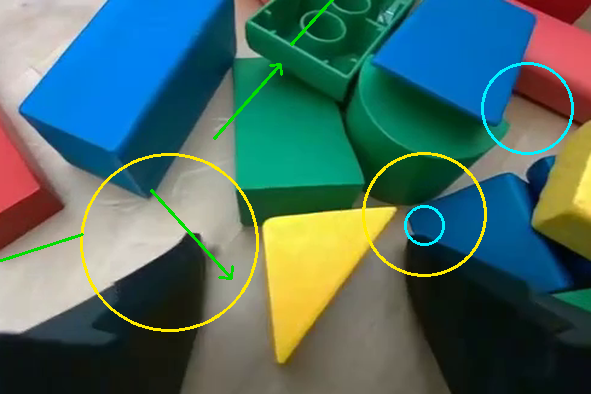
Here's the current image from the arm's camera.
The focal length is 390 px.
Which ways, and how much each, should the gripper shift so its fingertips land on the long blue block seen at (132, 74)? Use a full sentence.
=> For the jaws to reach the long blue block seen at (132, 74), they need to travel 4cm to the left, 5cm up and 0cm forward.
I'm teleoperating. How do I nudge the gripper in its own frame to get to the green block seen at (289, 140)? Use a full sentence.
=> Using the gripper's own axes, the move from the fingertips to the green block seen at (289, 140) is 0cm to the left, 3cm up and 0cm forward.
